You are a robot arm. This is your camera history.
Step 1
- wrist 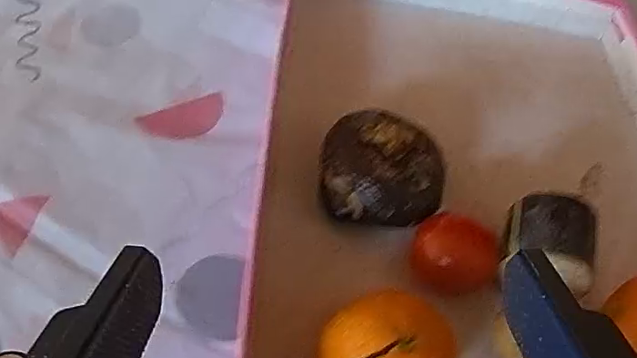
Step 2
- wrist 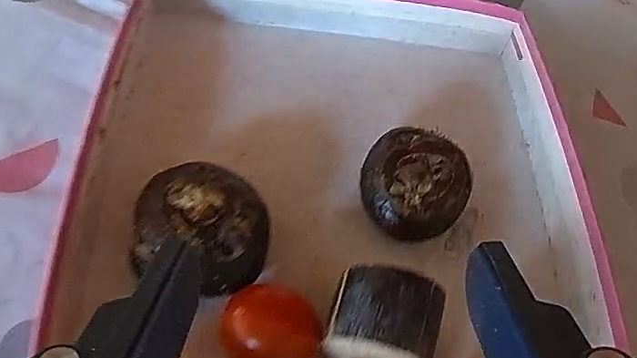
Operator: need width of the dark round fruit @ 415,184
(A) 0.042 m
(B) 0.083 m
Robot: A
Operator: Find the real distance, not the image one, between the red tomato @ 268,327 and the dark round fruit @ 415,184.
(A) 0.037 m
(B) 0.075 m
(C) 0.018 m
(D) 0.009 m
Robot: B
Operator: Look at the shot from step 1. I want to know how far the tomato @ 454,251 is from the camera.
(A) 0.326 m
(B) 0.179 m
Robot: B
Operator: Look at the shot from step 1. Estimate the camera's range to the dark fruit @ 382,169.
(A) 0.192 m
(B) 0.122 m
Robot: A
